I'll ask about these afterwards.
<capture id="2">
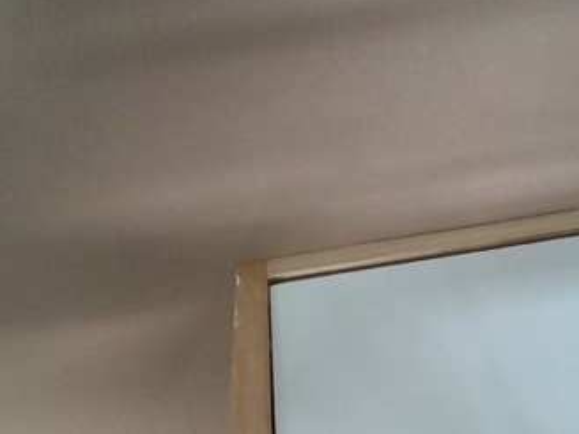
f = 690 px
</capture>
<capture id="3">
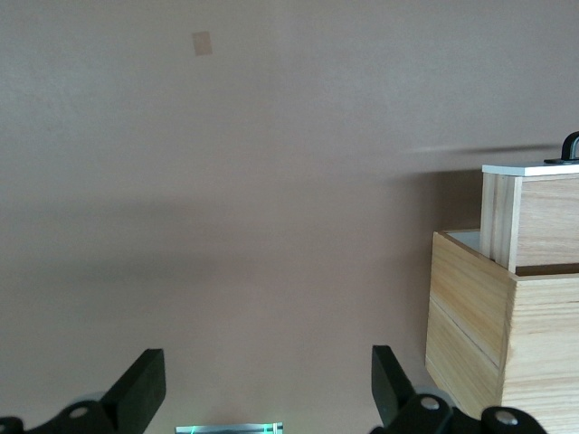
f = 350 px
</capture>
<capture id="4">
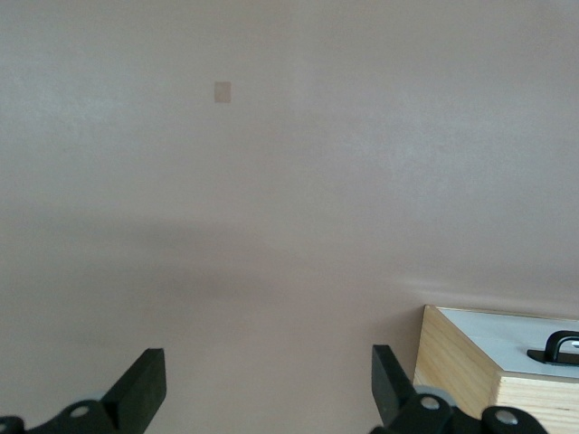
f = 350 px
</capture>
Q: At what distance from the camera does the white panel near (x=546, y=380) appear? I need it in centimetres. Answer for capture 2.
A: Approx. 19.1 cm
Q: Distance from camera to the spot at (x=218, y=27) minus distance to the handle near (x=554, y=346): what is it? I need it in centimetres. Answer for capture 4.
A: Approx. 10.6 cm
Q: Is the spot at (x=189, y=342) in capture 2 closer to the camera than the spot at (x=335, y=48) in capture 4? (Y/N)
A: Y
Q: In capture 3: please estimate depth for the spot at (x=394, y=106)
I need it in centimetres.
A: Approx. 51.9 cm
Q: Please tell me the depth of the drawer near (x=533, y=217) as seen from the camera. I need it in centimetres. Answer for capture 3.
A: Approx. 44.4 cm
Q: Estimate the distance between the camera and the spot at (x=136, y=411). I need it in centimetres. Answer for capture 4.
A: Approx. 12.3 cm
